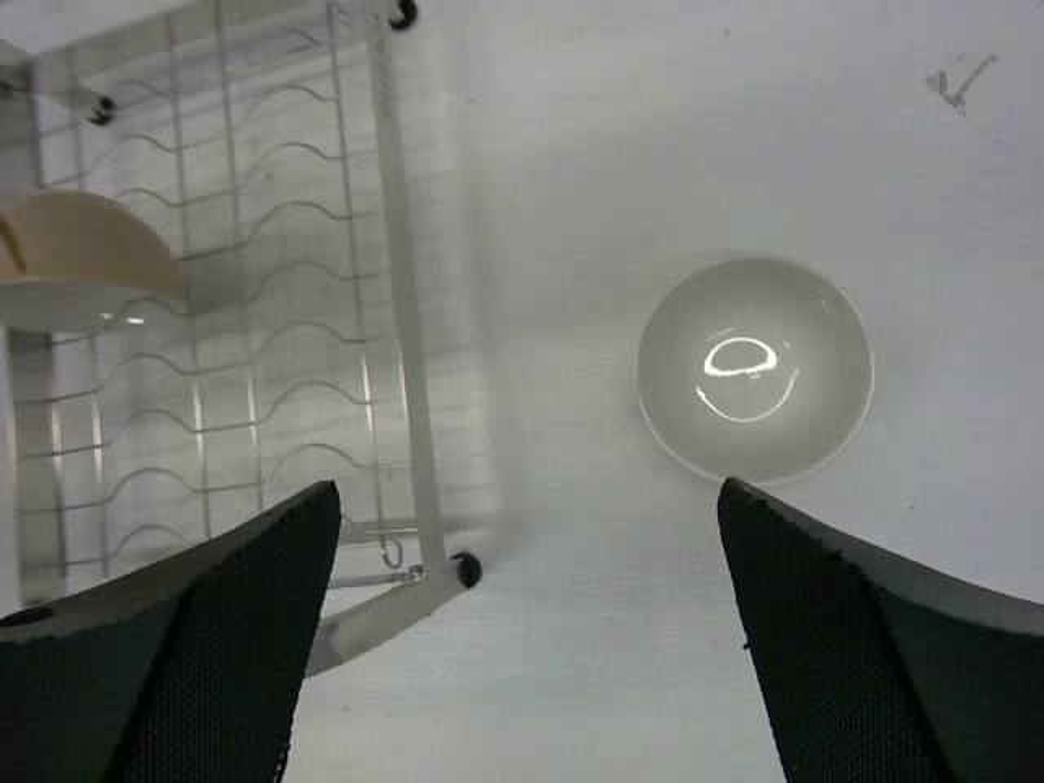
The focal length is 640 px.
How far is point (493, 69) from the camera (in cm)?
42.1
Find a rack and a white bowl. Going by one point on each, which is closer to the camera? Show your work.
Rack: pixel (234, 121), depth ~ 47.1 cm
White bowl: pixel (756, 354), depth ~ 36.8 cm
Depths: 36.8 < 47.1
Answer: white bowl
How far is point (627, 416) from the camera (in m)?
0.390
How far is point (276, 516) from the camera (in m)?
0.117
